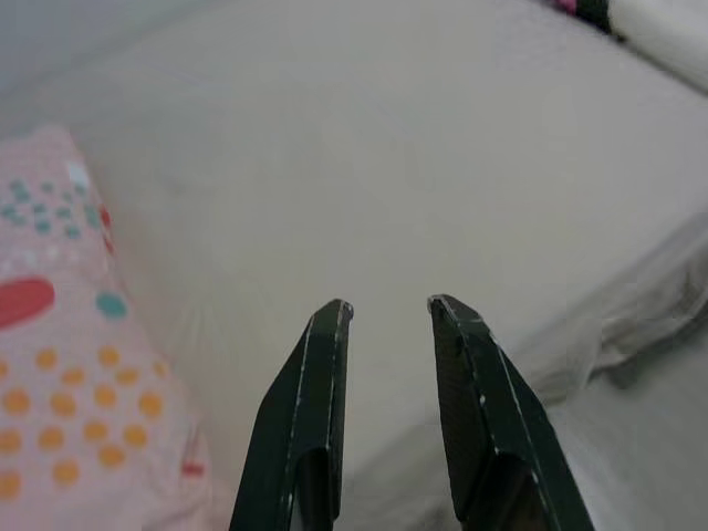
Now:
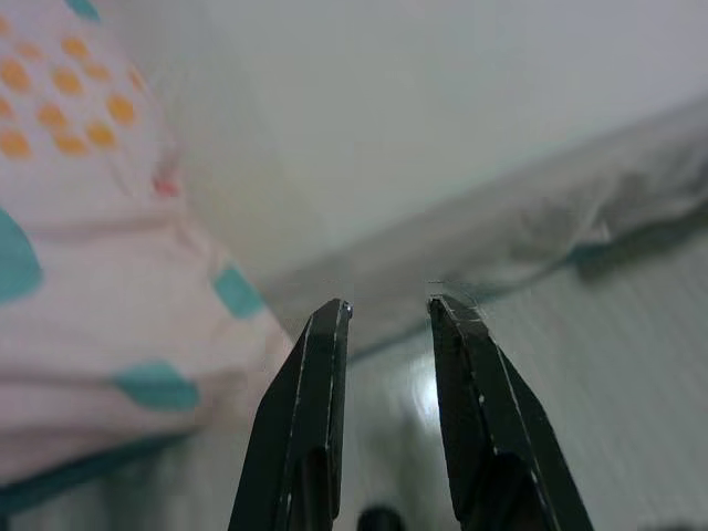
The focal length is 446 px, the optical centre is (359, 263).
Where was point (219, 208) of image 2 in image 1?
[241, 448]
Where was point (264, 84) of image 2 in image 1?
[261, 311]
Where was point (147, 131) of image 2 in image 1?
[168, 417]
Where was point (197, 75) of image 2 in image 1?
[202, 318]
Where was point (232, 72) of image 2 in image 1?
[231, 306]
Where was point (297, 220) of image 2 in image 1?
hidden
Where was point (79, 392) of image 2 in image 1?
out of view
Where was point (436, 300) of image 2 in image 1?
on the gripper
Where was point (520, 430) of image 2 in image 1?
on the gripper
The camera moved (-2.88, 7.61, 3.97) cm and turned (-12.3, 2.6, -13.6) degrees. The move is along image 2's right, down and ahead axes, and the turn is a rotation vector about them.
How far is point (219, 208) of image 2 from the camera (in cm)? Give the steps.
In image 1: (241, 448)
Lens distortion: small
With the camera's turn undone = (241, 448) rotated by (12.3, -2.6, 13.6) degrees = (199, 313)
Parallax in y = 313 - 208 = 105 px
Pixels from centre = 313 - 263 = 50 px
Depth = (focal length * move down - pixels from centre * move ahead) / parallax = (446 * 7.61 - 50 * 3.97) / 105 = (3394.06 - 198.5) / 105 = 3195.56 / 105 = 30.4 cm
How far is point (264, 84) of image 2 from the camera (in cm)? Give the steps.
In image 1: (261, 311)
Lens distortion: small
With the camera's turn undone = (261, 311) rotated by (12.3, -2.6, 13.6) degrees = (242, 188)
Parallax in y = 188 - 84 = 104 px
Pixels from centre = 188 - 263 = -75 px
Depth = (focal length * move down - pixels from centre * move ahead) / parallax = (446 * 7.61 - (-75) * 3.97) / 104 = (3394.06 - (-297.75)) / 104 = 3691.81 / 104 = 35.5 cm
